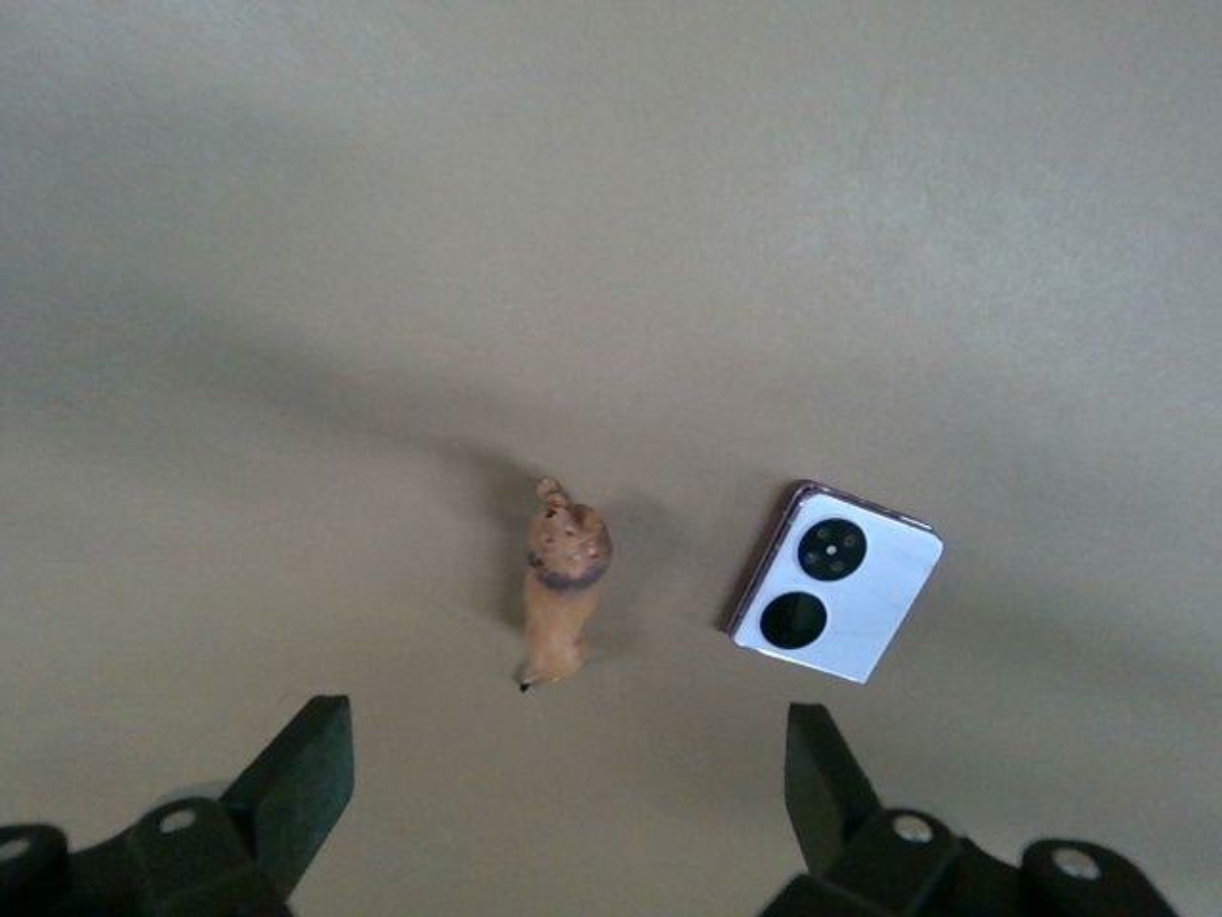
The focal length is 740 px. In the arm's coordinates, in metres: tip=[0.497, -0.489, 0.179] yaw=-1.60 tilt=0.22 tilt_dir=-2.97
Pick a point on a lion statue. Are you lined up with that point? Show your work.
Lion statue: pixel (564, 583)
Going straight down, the gripper lands at: (574, 552)
Offset right in the picture ≈ -0.005 m
Offset up in the picture ≈ -0.014 m
Picture right, in the arm's axes = (cos(yaw), sin(yaw)) = (cos(-1.60), sin(-1.60)) = (-0.029, -1.000)
Picture up, in the arm's axes = (-sin(yaw), cos(yaw)) = (1.000, -0.029)
Move = offset right * picture right + offset up * picture up = -0.005 * (-0.029, -1.000) + (-0.014) * (1.000, -0.029) = (-0.014, 0.005) m
Target = tip + move = (0.497, -0.489) + (-0.014, 0.005) = (0.483, -0.484) m
Length of the move = sqrt((-0.014)^2 + 0.005^2) = 0.015 m
Lined up (within 0.02 m)? 0.015 < 0.02, so yes
